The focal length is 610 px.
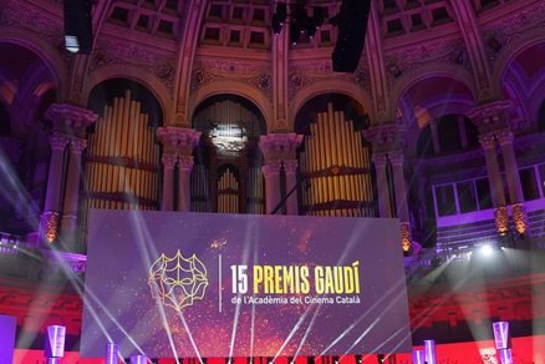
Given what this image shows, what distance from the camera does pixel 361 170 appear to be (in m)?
22.5

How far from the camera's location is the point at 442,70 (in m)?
22.5

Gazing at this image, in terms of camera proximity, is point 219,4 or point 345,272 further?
point 219,4

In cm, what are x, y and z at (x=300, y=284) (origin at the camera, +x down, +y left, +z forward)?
(286, -78, 1722)

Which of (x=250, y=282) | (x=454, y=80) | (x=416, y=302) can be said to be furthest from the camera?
(x=454, y=80)

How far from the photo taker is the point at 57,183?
19486 millimetres

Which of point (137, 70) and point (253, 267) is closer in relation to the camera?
point (253, 267)

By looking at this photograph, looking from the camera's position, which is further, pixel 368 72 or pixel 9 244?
pixel 368 72

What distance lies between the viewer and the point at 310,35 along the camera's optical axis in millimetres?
18412

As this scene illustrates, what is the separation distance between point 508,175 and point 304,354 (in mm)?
9520

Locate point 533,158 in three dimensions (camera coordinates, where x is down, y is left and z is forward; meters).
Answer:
(-0.87, -9.81, 23.03)

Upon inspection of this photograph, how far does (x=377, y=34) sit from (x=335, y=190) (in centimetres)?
606

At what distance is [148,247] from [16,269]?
377 cm

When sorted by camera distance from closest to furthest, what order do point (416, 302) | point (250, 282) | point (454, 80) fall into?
point (250, 282)
point (416, 302)
point (454, 80)

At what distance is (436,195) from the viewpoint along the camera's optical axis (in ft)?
80.3

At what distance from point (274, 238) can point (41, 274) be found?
6.59 m

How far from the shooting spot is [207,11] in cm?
2269

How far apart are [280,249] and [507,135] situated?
9237 mm

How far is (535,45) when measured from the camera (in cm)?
2208

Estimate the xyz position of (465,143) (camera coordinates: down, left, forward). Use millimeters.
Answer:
(-1530, -7786, 24640)

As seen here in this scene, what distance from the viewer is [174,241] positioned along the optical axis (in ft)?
54.6

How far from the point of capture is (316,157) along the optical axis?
2282 centimetres

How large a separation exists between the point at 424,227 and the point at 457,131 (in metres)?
4.24
